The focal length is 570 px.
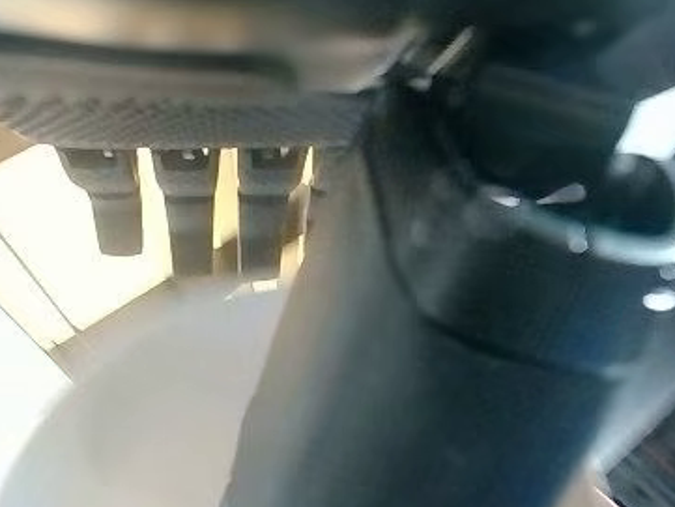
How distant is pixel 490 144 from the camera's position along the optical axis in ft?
0.194

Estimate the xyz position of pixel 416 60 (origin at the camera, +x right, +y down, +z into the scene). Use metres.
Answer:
(0.007, -0.019, 0.058)

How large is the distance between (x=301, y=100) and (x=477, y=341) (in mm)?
33

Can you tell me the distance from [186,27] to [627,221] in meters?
0.046

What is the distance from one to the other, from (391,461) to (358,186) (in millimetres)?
32

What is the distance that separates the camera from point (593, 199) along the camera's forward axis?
60mm

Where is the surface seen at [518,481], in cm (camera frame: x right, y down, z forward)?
(2.1, 2.7, 6.8)

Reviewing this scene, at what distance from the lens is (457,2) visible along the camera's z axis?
5.2cm

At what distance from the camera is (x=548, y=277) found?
2.20 inches

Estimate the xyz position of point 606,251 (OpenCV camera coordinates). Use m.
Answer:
(0.024, 0.000, 0.056)

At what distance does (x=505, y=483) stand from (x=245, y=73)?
5.4 cm

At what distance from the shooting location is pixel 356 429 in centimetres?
6.5

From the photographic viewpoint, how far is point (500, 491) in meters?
0.068

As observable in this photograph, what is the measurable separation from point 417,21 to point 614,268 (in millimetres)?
29

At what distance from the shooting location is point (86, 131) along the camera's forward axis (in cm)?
7.4

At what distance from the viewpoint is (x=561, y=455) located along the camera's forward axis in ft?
0.220

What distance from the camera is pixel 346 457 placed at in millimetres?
67
